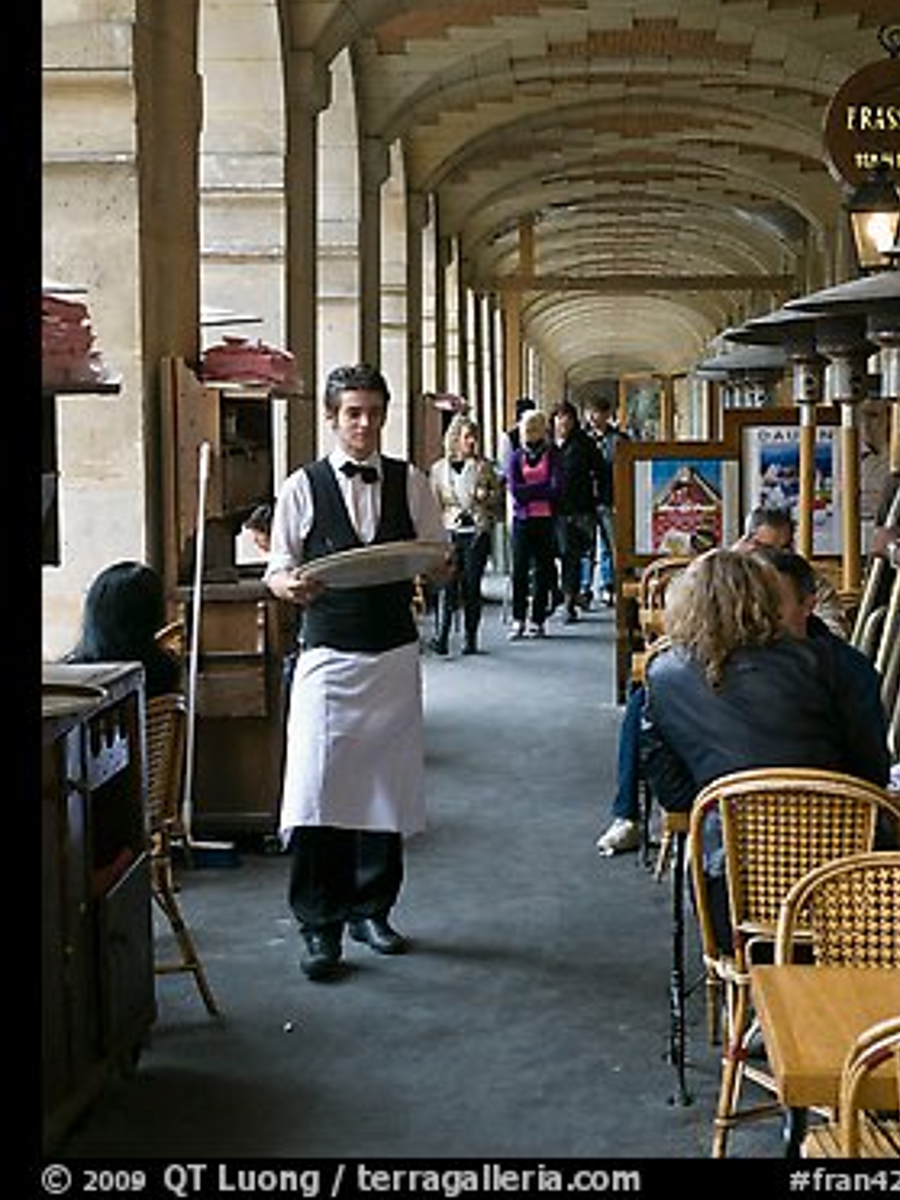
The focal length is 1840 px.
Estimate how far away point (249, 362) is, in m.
7.20
